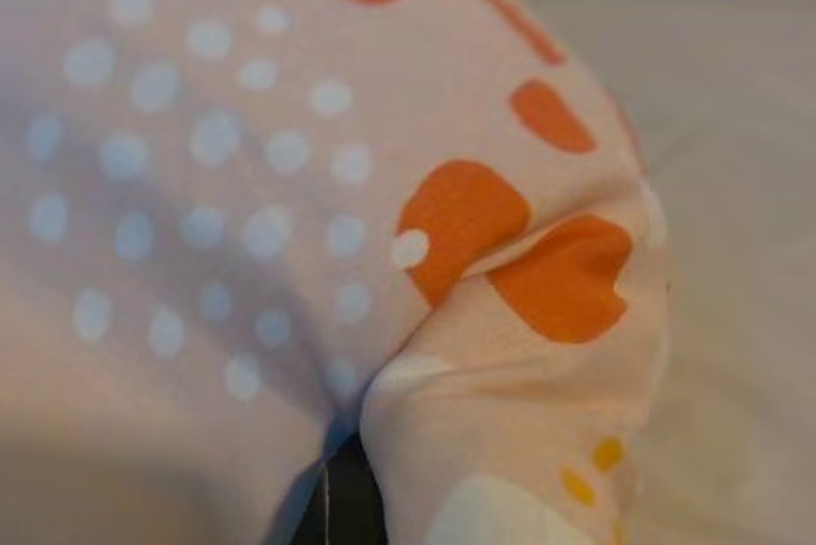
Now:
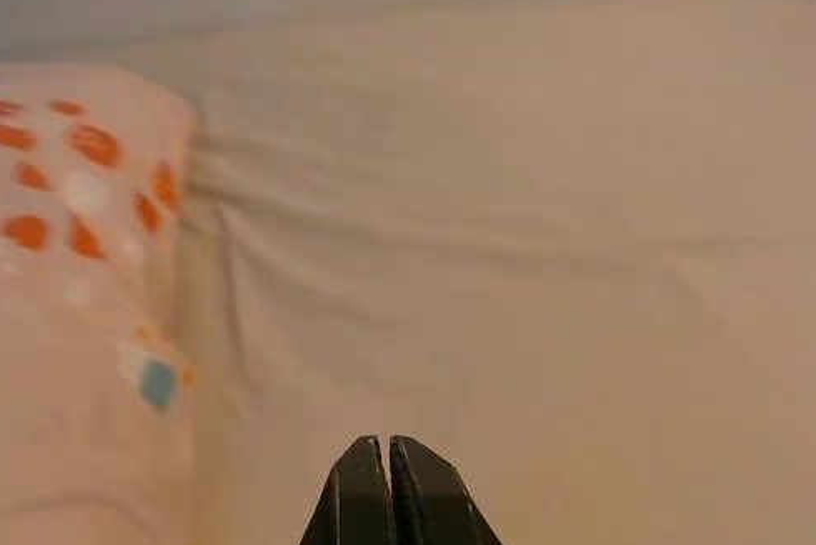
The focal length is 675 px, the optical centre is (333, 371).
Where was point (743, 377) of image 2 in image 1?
out of view
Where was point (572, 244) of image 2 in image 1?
out of view
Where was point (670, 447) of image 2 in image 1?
out of view
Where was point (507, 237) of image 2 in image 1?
out of view
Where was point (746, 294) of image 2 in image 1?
out of view
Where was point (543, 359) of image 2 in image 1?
out of view
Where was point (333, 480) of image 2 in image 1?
on the gripper
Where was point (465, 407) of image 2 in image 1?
out of view
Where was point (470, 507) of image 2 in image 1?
on the gripper
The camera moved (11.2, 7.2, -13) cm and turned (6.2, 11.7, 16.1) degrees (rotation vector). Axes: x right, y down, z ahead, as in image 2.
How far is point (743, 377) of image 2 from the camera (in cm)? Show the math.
Same point in image 1: out of view, so can't triangulate
Depth ~ 35.8 cm
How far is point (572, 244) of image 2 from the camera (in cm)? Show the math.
Same point in image 1: out of view, so can't triangulate
Depth ~ 45.0 cm
